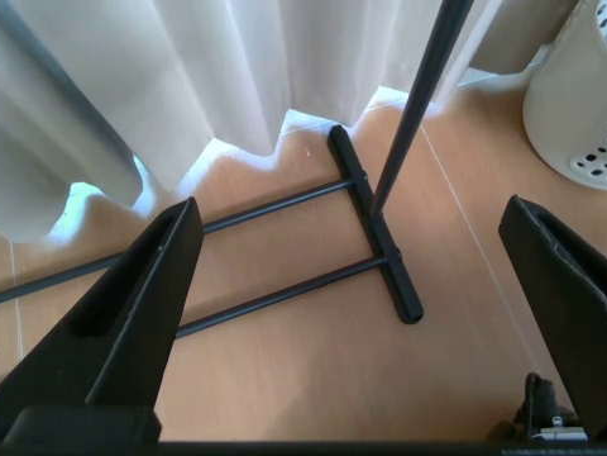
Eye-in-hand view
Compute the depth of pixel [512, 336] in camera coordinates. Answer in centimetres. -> 72.9
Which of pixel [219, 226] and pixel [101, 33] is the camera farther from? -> pixel [219, 226]
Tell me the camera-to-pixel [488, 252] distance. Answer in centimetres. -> 78.0
